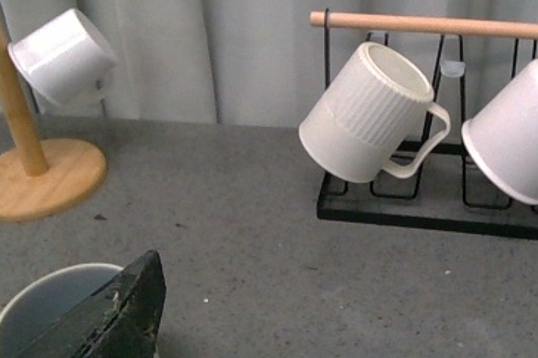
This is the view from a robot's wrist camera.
How far forward of the tool tip is the cup at x=379, y=97, along the tool axis? Round it.
About 34 cm
